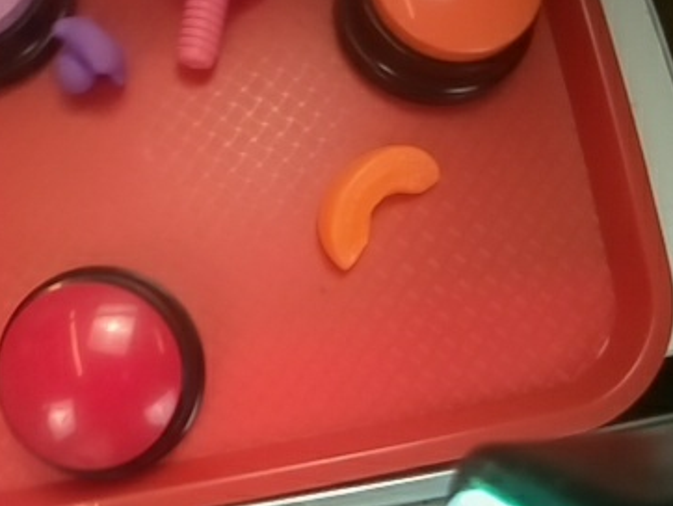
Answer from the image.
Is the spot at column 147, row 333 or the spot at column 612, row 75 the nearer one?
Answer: The spot at column 147, row 333
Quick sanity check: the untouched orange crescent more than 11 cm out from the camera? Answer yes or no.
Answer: Yes
